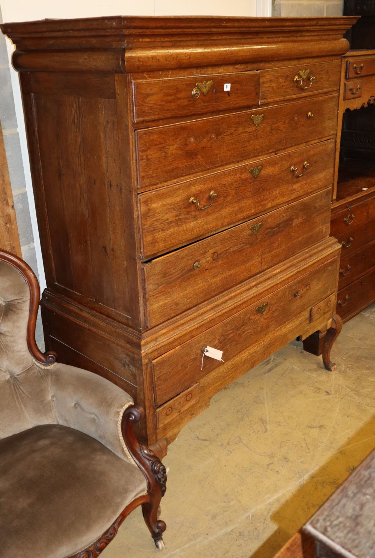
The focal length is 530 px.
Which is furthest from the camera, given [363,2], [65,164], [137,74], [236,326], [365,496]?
[363,2]

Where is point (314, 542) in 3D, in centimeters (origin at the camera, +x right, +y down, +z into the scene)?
(33, 69, 139)

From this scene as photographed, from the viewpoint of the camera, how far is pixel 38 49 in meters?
1.76

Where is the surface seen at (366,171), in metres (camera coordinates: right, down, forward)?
(1.18, -0.71, 3.51)

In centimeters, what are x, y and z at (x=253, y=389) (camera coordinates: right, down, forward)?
(35, 60, 284)

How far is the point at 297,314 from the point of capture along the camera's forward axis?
2609mm

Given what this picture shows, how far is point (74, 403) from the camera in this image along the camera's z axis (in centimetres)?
185

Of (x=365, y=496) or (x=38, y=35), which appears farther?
(x=38, y=35)

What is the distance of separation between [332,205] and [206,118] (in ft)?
4.22

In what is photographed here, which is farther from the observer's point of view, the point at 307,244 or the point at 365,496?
the point at 307,244

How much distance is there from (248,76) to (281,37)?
24 cm

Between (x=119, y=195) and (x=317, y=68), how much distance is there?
3.66ft

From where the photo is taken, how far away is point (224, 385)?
228 cm

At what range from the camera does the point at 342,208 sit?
296 centimetres

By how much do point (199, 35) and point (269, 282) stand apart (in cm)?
107

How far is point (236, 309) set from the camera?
2.20 m

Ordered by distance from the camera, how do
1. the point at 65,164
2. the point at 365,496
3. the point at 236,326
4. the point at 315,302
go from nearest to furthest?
the point at 365,496
the point at 65,164
the point at 236,326
the point at 315,302

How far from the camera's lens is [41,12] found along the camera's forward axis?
204 centimetres

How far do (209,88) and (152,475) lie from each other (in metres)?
1.30

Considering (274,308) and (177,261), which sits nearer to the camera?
(177,261)

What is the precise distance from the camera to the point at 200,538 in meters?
1.99

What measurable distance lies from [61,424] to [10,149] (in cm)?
108

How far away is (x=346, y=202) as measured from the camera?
298 cm
